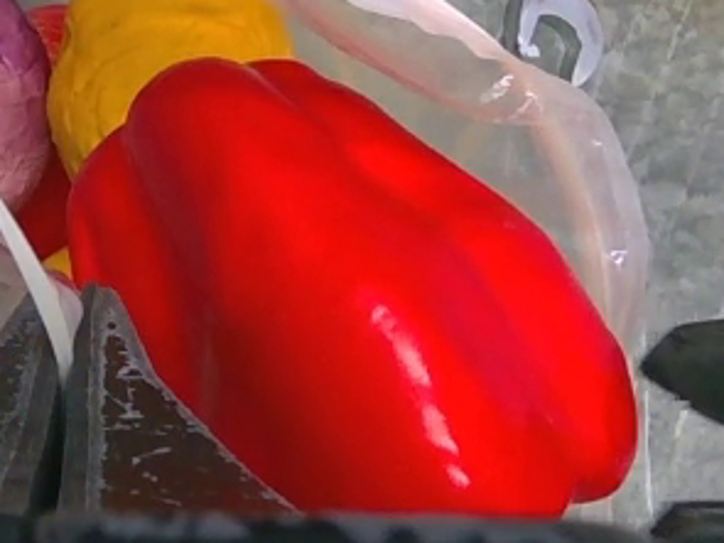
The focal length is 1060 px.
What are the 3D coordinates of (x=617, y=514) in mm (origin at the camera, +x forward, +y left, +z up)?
(472, -99, -97)

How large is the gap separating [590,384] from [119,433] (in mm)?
78

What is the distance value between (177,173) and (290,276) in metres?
0.027

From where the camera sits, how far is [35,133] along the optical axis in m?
0.220

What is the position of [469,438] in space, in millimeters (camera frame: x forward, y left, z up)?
(134, -12, -20)

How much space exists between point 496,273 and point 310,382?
0.031 meters

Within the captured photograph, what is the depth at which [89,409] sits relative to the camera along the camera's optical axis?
0.095 meters

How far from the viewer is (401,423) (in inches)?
5.23

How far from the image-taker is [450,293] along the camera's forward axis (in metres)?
0.143

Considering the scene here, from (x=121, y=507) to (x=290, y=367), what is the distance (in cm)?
6.3

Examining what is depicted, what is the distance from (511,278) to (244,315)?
0.037 meters

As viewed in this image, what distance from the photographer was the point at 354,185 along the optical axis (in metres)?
0.148

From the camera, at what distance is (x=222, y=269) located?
145 mm

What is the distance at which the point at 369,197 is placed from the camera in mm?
147

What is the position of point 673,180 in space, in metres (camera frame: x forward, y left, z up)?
(0.506, -0.133, 0.042)

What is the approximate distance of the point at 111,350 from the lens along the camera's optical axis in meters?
0.112

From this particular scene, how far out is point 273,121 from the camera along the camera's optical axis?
151 mm
